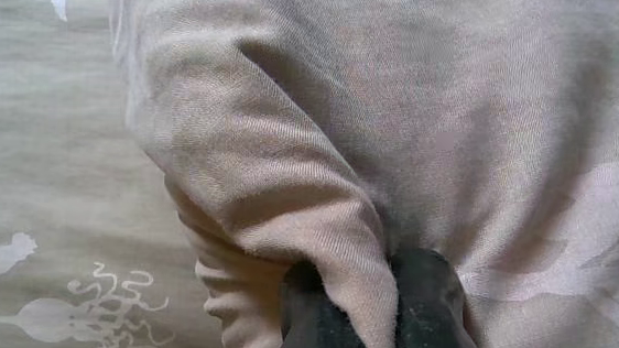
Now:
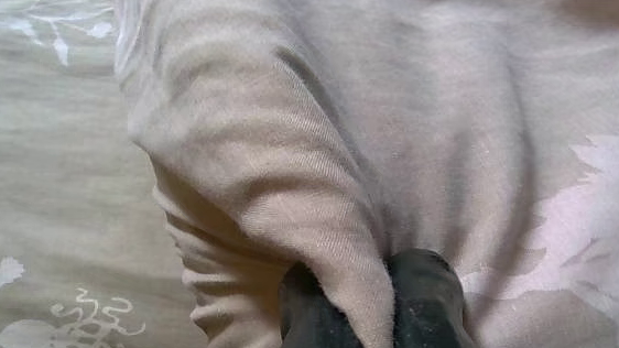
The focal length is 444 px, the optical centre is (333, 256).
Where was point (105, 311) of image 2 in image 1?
[124, 285]
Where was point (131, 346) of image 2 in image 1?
[155, 322]
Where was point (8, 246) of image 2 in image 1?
[18, 220]
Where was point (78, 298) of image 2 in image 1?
[95, 273]
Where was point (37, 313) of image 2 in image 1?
[54, 291]
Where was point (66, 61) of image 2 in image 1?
[64, 15]
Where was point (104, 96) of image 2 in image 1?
[107, 51]
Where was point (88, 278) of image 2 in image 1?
[104, 250]
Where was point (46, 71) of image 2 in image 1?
[44, 27]
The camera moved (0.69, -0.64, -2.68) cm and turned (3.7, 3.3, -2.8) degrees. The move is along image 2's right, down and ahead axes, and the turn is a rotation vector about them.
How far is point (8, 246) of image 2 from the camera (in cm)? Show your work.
In image 1: (18, 220)
Lens distortion: small
Corrected for the turn = (18, 220) rotated by (-3.7, -3.3, 2.8) degrees = (-19, 231)
Shift in x = -19 - 8 = -27 px
Pixels from centre = -19 - 333 = -352 px
Depth = (focal length × move right - pixels from centre × move ahead) / shift = (444 × 0.69 - (-352) × (-2.68)) / (-27) = (306.36 - 943.36) / (-27) = -637 / (-27) = 23.6 cm
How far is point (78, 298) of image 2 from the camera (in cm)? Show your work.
In image 1: (95, 273)
Lens distortion: small
Corrected for the turn = (95, 273) rotated by (-3.7, -3.3, 2.8) degrees = (59, 290)
Shift in x = 59 - 78 = -19 px
Pixels from centre = 59 - 333 = -274 px
Depth = (focal length × move right - pixels from centre × move ahead) / shift = (444 × 0.69 - (-274) × (-2.68)) / (-19) = (306.36 - 734.32) / (-19) = -427.96 / (-19) = 22.5 cm
